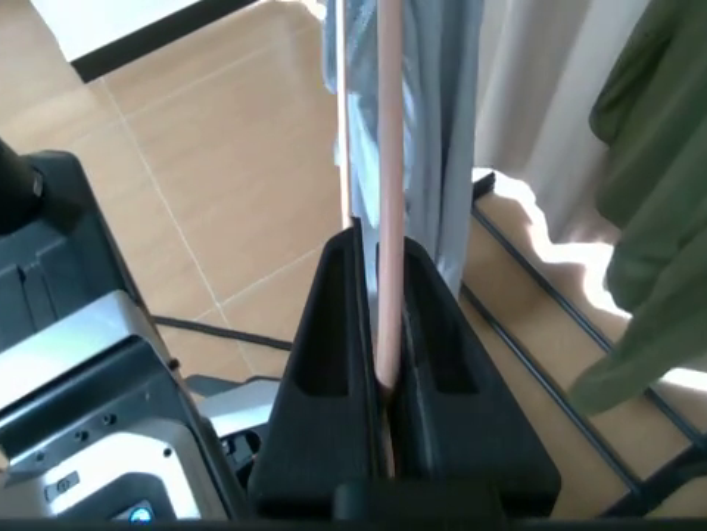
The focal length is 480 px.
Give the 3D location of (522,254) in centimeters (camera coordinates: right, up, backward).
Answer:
(40.0, 2.6, -114.8)

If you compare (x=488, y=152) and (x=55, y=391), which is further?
(x=488, y=152)

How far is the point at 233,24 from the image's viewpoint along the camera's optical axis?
1768mm

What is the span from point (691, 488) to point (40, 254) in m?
1.103

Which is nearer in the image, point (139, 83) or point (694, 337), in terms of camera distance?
point (694, 337)

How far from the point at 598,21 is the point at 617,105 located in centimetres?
16.4

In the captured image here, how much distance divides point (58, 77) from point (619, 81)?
6.085 ft

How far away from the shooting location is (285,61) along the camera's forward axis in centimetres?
163.4

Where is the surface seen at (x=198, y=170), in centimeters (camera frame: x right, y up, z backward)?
(-47.7, 29.1, -144.9)

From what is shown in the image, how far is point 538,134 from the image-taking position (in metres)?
1.020

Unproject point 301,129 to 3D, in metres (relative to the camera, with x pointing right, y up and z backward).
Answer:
(-0.163, 0.423, -1.481)

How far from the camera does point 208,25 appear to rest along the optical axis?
1778 millimetres

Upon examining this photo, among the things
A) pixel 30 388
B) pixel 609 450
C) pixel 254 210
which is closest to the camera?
pixel 30 388

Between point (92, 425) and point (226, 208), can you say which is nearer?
point (92, 425)

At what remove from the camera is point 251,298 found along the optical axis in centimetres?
121.4

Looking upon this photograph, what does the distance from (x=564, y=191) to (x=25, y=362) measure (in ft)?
3.325

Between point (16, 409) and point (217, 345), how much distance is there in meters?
0.798

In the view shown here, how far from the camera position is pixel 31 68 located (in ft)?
5.787

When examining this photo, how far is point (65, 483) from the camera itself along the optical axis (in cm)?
33.1

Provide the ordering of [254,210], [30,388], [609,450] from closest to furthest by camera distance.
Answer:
[30,388]
[609,450]
[254,210]

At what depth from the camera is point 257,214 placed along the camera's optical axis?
134.4 centimetres

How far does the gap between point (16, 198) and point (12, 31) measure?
200.3 cm

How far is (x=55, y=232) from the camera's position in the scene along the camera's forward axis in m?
0.450
